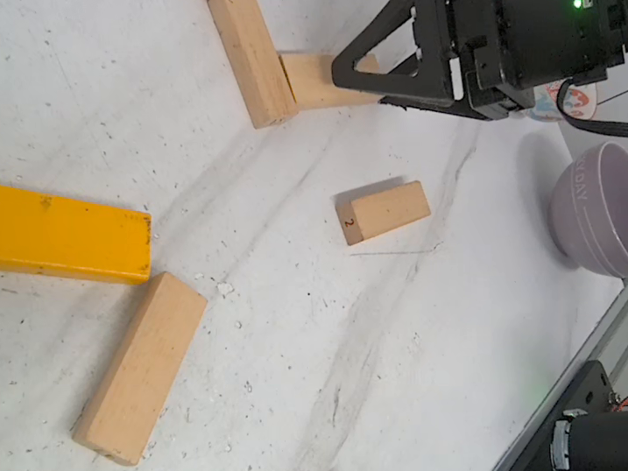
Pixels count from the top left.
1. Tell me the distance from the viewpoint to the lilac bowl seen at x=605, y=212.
49.5 centimeters
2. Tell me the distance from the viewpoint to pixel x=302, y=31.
39.1 centimeters
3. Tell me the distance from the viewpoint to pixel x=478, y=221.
47.8 centimeters
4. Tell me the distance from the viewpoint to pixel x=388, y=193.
38.6 centimeters
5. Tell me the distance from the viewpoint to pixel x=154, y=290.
26.0 centimeters
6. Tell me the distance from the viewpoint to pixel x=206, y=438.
27.3 centimeters
